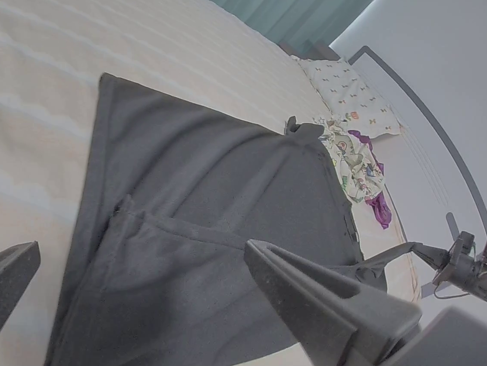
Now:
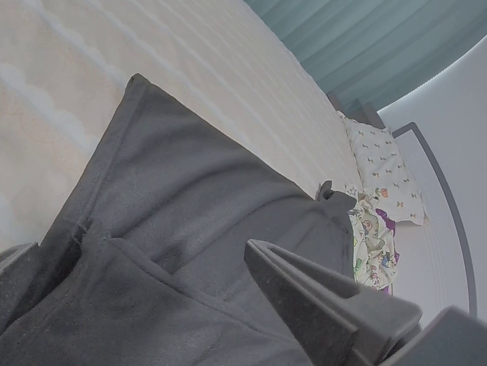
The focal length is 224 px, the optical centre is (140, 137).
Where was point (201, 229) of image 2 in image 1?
[188, 174]
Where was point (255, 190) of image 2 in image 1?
[225, 137]
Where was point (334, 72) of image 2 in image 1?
[279, 21]
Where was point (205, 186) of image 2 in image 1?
[182, 143]
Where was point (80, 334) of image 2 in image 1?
[125, 267]
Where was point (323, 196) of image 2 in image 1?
[291, 130]
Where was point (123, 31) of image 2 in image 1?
[81, 42]
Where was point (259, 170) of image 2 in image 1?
[223, 121]
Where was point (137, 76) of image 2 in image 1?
[104, 75]
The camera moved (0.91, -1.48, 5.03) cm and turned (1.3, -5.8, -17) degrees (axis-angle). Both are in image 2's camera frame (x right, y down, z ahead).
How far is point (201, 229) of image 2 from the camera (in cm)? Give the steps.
Same point in image 1: (188, 174)
Lens distortion: too large to triangulate
Estimated depth ≈ 16.8 cm
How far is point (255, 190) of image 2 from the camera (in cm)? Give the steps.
Same point in image 1: (225, 137)
Lens distortion: too large to triangulate
Estimated depth ≈ 23.0 cm
